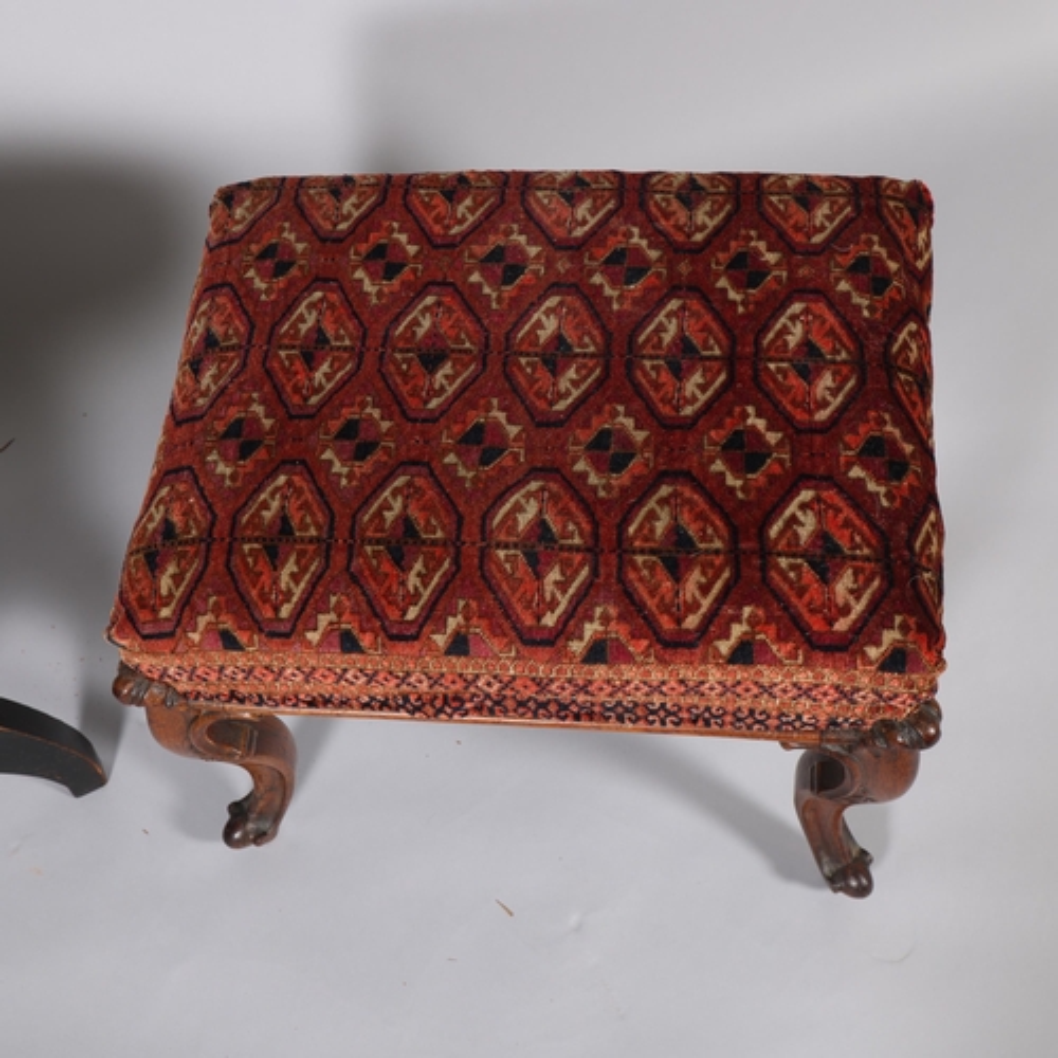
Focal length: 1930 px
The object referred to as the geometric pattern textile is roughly 1.7 ft long.
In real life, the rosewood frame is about 1.8 ft long.
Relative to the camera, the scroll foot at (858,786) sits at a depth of 4.3 ft.
